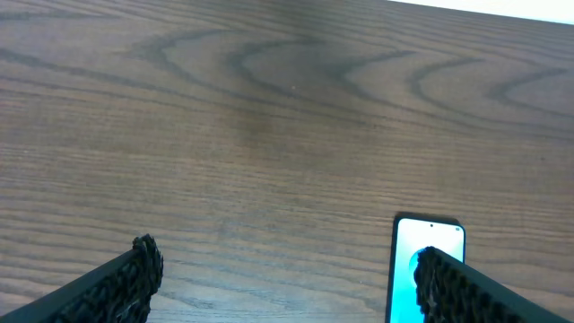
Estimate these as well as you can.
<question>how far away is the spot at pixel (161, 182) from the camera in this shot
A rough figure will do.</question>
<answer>Somewhere near 29 centimeters.</answer>
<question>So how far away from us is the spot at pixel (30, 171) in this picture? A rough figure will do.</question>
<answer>I'd estimate 27 centimeters.</answer>
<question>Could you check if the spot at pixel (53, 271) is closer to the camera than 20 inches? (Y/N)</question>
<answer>Y</answer>
